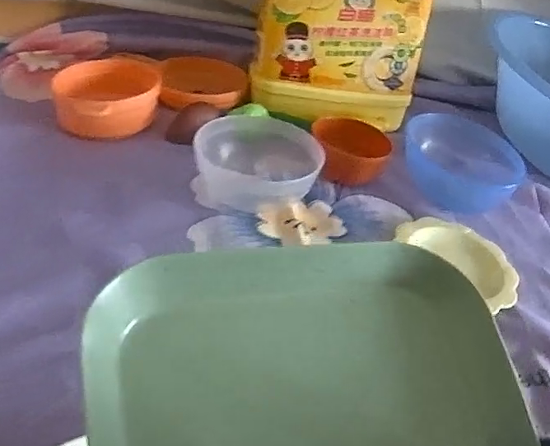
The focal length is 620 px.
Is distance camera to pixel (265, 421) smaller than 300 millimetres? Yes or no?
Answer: yes
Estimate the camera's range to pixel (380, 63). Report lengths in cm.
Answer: 52.1 centimetres
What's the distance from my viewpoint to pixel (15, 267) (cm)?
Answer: 35.2 centimetres
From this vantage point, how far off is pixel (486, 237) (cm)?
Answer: 46.0 centimetres
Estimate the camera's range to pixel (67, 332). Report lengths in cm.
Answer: 31.9 centimetres
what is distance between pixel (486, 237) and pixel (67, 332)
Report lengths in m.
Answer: 0.317 metres
